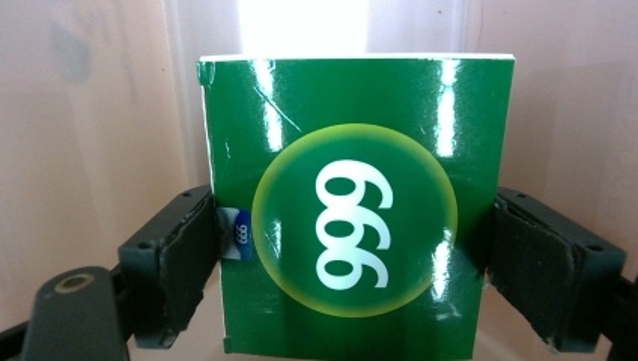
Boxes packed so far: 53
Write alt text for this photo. A green box held between black gripper fingers.
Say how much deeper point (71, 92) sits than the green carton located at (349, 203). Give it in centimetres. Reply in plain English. The range offset of point (71, 92) beyond the green carton located at (349, 203) is 8.5cm.
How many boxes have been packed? 53 boxes
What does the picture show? A shiny green box printed with 999 (or 666) in a circle sits between two black gripper fingers against a pale background.
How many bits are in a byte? Eight bits
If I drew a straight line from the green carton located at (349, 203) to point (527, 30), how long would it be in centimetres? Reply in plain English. In the real scene, the green carton located at (349, 203) and point (527, 30) are separated by 14.1cm, point to point.
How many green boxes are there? There is one green box.
